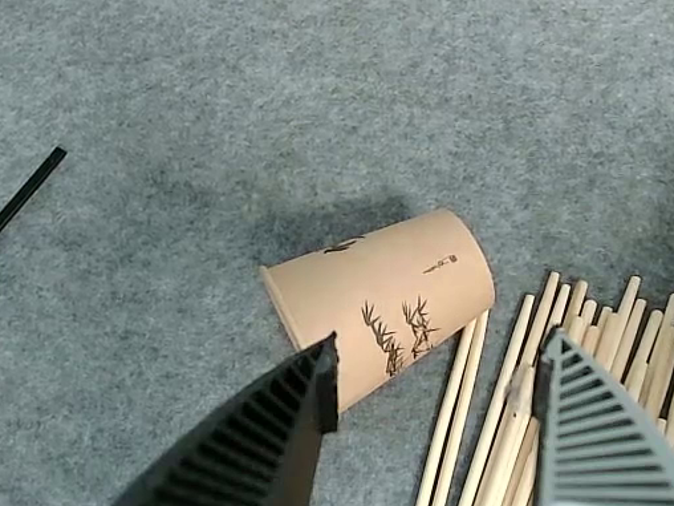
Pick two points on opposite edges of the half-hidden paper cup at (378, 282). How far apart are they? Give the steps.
Actual span ≈ 5.8 cm
Endpoints: (349, 240), (425, 352)
Span in the image = √((425 − 349)² + (352 − 240)²) = 135 px
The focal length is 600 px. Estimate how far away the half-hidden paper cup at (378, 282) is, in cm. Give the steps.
Depth = focal length × actual span ÷ span in the image = 600 × 5.8 ÷ 135 = 25.8 cm
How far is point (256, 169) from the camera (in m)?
0.336
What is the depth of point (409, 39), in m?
0.357
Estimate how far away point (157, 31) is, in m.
0.375
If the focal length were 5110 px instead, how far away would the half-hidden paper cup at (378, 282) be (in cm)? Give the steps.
Depth = focal length × actual span ÷ span in the image = 5110 × 5.8 ÷ 135 = 219.5 cm
